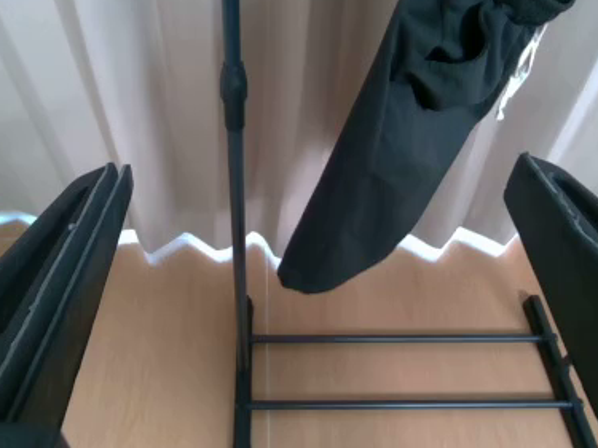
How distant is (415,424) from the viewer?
3.874 ft

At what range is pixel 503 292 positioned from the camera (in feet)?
4.600

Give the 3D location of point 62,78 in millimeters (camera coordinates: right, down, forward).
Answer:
(-488, -301, 1040)

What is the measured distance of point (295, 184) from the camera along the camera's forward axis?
4.143 ft

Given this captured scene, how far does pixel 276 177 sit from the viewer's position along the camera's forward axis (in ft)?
4.109

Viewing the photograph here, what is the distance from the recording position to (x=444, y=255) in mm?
1472

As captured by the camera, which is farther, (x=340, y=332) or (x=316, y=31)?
(x=340, y=332)

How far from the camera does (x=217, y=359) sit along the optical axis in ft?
4.108

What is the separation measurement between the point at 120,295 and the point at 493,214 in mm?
994

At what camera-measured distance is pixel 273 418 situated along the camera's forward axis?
3.835ft

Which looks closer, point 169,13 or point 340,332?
point 169,13

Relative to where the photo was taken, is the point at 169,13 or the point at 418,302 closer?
the point at 169,13

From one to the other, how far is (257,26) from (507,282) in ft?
3.124

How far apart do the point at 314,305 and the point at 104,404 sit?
548mm

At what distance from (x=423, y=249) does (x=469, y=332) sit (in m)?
0.259

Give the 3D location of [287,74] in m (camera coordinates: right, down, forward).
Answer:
(-0.023, -0.302, 1.028)

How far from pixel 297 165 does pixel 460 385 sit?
0.641m

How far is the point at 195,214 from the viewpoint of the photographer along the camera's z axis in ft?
4.461

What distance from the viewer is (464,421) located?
1190mm

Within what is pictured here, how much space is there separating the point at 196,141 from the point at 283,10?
0.365 meters

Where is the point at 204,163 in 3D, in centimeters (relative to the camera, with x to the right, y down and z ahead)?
(-22.0, -14.3, 120.1)
